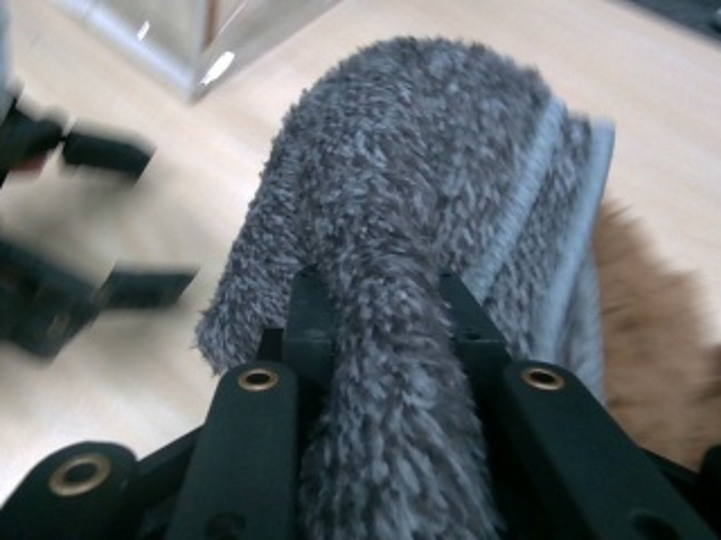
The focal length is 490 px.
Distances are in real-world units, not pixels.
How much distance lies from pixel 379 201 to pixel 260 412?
0.162 feet

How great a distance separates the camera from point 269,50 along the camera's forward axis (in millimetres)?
316

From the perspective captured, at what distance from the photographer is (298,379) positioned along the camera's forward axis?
0.07 metres

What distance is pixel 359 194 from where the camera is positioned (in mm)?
99

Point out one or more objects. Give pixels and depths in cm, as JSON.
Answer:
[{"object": "grey cloth", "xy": [413, 259], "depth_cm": 8.9}]

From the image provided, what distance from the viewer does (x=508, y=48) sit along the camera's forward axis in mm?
330

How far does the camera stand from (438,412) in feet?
0.22

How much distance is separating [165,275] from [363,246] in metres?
0.14

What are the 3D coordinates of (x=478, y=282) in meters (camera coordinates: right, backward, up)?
(0.027, -0.115, -0.003)

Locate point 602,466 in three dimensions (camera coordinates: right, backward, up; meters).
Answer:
(0.027, -0.057, -0.022)

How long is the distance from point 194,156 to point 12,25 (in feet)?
0.58

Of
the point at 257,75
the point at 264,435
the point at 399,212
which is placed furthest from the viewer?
the point at 257,75

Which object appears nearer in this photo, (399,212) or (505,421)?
(505,421)

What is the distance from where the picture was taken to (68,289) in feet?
0.56

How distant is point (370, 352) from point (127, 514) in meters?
0.04

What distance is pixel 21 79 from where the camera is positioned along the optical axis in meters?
0.29

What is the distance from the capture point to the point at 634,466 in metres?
0.06

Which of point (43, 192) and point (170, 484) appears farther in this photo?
point (43, 192)
